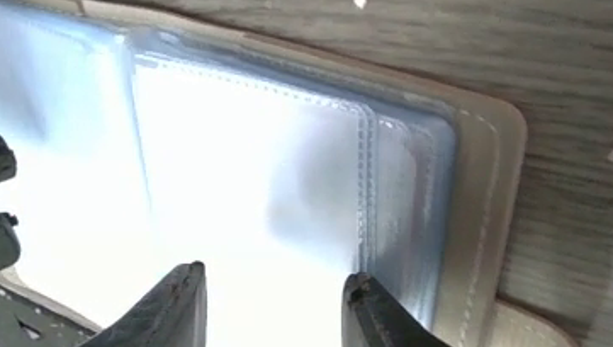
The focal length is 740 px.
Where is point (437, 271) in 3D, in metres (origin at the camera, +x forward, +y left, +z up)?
(0.146, -0.026, -0.019)

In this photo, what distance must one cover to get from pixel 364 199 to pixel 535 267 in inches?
1.37

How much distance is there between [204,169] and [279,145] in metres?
0.03

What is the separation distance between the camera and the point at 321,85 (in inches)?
5.59

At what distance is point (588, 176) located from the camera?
11.9cm

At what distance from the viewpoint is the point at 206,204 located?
0.579 feet

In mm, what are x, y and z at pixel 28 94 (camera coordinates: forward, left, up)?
(200, 76, 22)

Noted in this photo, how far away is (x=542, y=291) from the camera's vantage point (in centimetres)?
13.5

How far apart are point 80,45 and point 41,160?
0.05 metres

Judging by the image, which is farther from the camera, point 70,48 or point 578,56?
point 70,48

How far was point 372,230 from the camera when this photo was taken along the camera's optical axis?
14.9 cm

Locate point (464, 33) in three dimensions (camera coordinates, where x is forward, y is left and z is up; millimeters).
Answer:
(120, -25, 23)

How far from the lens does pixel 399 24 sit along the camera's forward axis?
127mm

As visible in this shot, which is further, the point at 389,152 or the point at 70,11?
the point at 70,11

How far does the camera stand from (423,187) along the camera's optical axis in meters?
0.14

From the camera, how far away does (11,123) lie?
0.21m

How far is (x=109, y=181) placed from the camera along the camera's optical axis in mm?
197

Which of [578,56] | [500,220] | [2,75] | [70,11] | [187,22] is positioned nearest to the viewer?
[578,56]

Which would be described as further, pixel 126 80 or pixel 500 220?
pixel 126 80

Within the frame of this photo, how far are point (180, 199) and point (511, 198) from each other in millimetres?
85

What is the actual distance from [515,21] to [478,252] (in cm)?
4.5

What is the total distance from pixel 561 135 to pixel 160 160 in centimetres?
9.6

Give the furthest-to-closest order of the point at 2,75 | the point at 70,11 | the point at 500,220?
the point at 2,75 → the point at 70,11 → the point at 500,220
